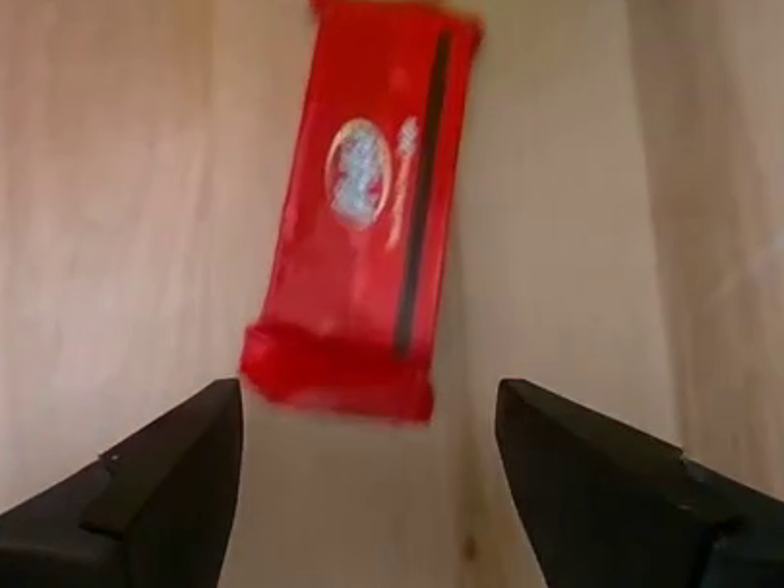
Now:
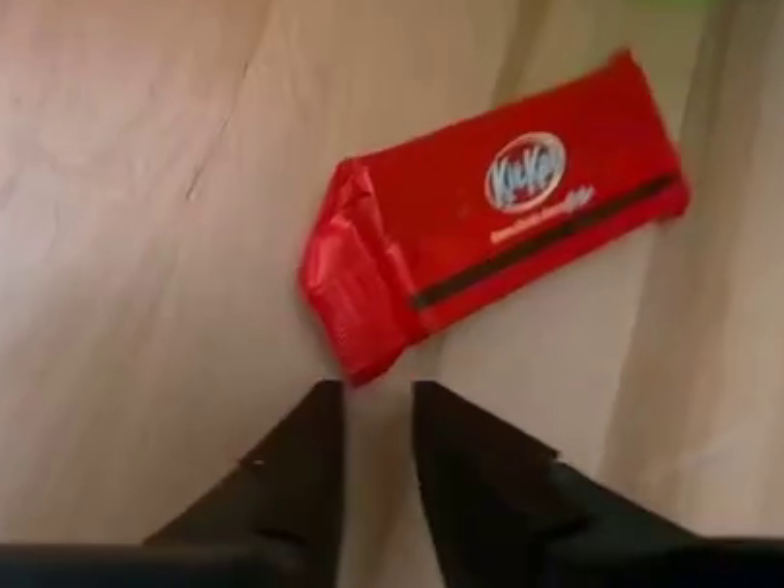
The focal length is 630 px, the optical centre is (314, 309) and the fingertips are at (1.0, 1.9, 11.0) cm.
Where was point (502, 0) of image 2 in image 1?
out of view
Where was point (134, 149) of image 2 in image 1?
[152, 192]
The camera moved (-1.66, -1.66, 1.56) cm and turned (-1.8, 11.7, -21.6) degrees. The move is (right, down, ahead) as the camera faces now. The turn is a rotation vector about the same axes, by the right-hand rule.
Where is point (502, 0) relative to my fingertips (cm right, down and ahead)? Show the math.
In image 1: out of view, so can't triangulate
Depth ≈ 12.8 cm
Right of the camera = (x - centre x) * depth / focal length = (502 - 314) * 12.8 / 630 = 3.8 cm
Down from the camera = (y - centre y) * depth / focal length = (0 - 309) * 12.8 / 630 = -6.3 cm
Offset = (right, down, depth) - fingertips = (3.8, -6.3, 12.8) - (1.0, 1.9, 11.0) = (2.8, -8.2, 1.8) cm
Would the fingertips close on that exact spot? no
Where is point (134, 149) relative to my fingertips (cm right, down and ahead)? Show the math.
In image 1: (152, 192)
Lens distortion: small
Without the rotation = (152, 192) rotated by (1.8, -11.7, 21.6) degrees = (71, 82)
Disparity in y = 82 - 149 = -67 px
Pixels from centre = 82 - 309 = -227 px
Depth = (focal length * move down - pixels from centre * move ahead) / disparity = (630 * (-1.66) - (-227) * 1.56) / (-67) = (-1045.8 - (-354.12)) / (-67) = -691.68 / (-67) = 10.3 cm
Right of the camera = (x - centre x) * depth / focal length = (134 - 314) * 10.3 / 630 = -2.9 cm
Down from the camera = (y - centre y) * depth / focal length = (149 - 309) * 10.3 / 630 = -2.6 cm
Offset = (right, down, depth) - fingertips = (-2.9, -2.6, 10.3) - (1.0, 1.9, 11.0) = (-3.9, -4.5, -0.7) cm
Would the fingertips close on that exact spot? no
